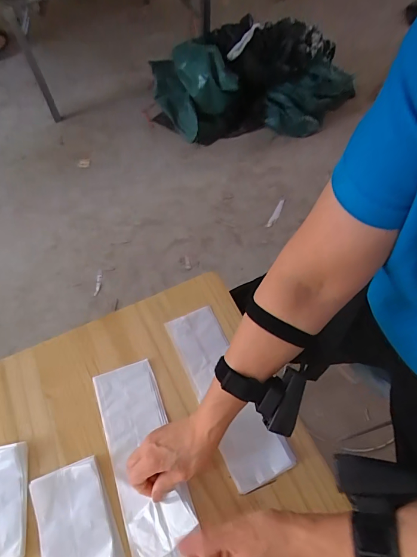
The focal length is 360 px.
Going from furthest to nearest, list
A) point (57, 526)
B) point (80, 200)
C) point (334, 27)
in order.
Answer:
point (334, 27)
point (80, 200)
point (57, 526)

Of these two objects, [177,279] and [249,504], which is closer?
[249,504]

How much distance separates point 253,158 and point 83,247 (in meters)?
0.724

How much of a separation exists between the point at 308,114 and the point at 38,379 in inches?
49.86

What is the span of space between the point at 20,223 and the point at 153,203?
1.484 ft

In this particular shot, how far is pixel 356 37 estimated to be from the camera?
1.410m

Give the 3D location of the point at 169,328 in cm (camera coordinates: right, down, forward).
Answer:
(-5.8, 7.5, 53.2)

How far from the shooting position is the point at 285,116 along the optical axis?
133.1 cm

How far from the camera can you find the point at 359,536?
296mm

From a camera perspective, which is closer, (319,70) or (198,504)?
(198,504)

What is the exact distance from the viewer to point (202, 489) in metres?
0.432

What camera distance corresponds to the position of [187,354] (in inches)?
20.51

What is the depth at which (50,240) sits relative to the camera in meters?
1.156

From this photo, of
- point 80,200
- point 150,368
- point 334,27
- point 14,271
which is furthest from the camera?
point 334,27

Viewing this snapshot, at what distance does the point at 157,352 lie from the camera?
521mm

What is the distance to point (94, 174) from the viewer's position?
1.310m

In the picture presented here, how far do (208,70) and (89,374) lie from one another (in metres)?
1.150

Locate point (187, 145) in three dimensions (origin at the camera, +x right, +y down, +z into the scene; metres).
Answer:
(-0.080, -0.492, 1.348)

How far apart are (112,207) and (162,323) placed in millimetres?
811

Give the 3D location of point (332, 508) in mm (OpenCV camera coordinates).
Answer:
(147, 274, 417)

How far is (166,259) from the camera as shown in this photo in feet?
3.711

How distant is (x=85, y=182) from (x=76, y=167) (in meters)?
0.091

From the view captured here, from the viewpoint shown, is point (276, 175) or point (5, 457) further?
point (276, 175)
